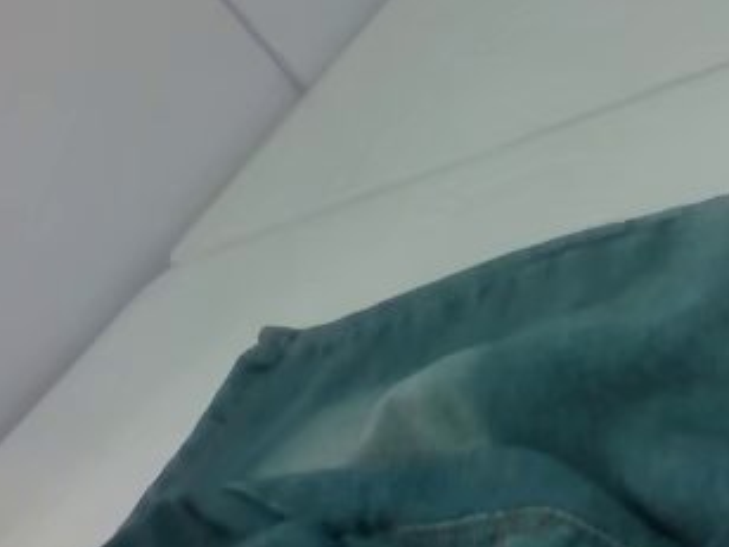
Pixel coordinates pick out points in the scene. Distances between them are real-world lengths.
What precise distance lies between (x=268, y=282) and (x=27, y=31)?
0.300 metres

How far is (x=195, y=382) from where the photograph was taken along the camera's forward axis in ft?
2.495

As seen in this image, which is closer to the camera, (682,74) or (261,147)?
(682,74)

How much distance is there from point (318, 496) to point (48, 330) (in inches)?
22.00

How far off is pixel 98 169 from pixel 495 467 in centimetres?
65.9

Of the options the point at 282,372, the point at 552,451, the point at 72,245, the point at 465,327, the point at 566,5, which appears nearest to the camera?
the point at 552,451

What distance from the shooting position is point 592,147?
625 mm

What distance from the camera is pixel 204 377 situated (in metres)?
0.758

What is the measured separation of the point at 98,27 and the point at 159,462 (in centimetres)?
41.7

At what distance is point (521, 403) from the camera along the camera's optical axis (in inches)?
16.73

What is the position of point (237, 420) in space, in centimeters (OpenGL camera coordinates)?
(-5.7, -6.6, -65.0)

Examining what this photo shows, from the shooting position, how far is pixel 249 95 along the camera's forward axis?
108.2cm

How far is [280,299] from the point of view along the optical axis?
76.6 centimetres

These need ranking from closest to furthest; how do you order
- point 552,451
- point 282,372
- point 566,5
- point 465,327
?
1. point 552,451
2. point 465,327
3. point 282,372
4. point 566,5

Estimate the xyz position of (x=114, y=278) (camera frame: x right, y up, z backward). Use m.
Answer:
(-0.171, -0.004, -1.009)

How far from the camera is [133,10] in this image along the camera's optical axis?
103.3 centimetres

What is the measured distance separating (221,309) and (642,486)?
1.615 feet

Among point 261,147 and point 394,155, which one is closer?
point 394,155

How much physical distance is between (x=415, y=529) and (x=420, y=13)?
27.69 inches

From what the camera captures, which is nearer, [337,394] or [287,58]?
[337,394]

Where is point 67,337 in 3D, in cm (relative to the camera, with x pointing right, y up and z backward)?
(-19.9, -4.4, -98.6)

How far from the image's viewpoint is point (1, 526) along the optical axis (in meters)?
0.796

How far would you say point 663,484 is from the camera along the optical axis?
0.357 m
